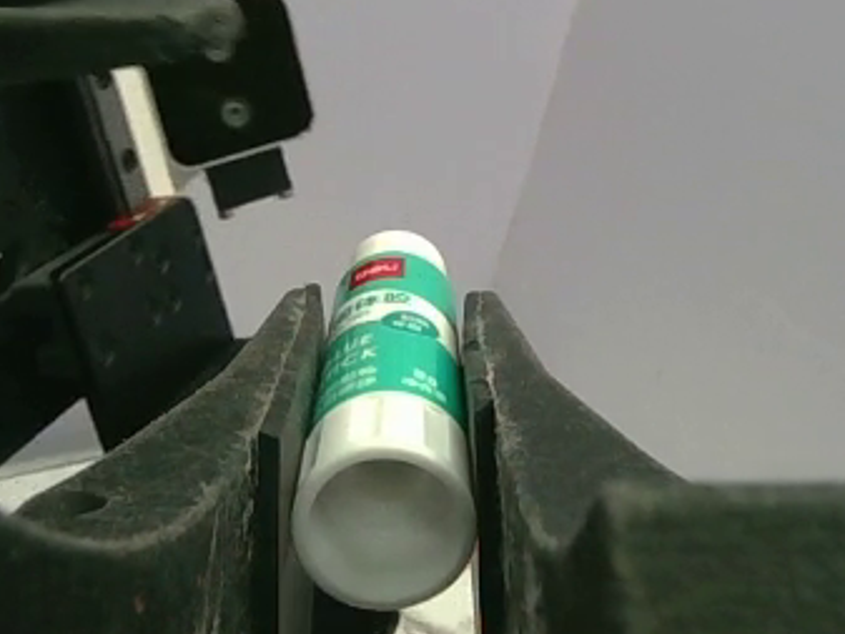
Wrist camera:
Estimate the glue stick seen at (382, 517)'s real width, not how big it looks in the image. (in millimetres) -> 17 mm.
